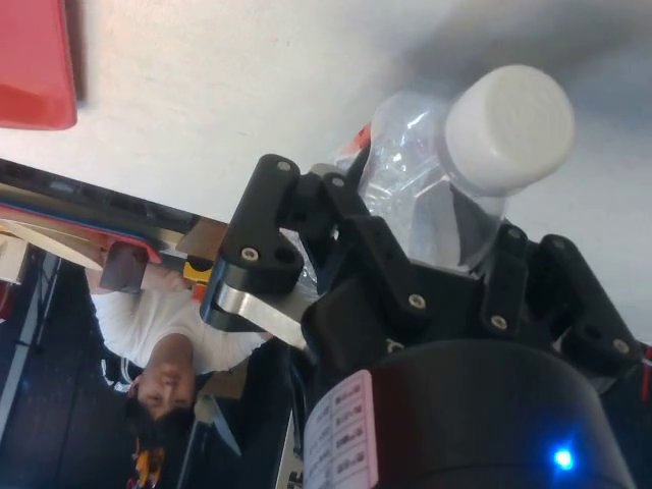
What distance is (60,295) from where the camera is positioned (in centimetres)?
387.6

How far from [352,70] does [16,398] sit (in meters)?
4.164

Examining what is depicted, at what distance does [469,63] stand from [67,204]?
3.506 ft

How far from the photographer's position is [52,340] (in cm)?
387.8

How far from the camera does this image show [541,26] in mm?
220

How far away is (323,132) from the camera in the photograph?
1.173 feet

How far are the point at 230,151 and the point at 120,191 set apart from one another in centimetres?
23.8

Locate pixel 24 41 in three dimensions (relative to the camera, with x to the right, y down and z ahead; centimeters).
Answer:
(-15.6, -11.0, 32.2)

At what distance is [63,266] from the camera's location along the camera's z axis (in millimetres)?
3888

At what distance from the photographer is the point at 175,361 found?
183.2 cm

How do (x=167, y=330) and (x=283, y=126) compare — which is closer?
(x=283, y=126)

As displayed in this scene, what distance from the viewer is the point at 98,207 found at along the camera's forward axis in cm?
120.1

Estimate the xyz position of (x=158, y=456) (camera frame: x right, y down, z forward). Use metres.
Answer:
(-0.874, 1.039, 3.218)

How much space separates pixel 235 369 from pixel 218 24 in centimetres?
364.2

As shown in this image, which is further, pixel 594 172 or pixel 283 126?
pixel 283 126

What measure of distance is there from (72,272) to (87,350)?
0.502 metres

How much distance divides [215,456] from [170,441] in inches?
95.32

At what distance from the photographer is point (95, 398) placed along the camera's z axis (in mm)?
3951

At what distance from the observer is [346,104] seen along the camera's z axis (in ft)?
1.029

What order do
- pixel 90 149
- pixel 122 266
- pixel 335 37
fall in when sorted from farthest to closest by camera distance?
pixel 122 266 → pixel 90 149 → pixel 335 37

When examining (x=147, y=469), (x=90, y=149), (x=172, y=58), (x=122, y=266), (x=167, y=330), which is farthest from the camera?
(x=147, y=469)

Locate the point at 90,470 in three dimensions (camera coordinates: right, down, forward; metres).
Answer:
(-1.510, 1.363, 3.969)

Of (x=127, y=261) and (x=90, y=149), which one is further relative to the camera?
(x=127, y=261)
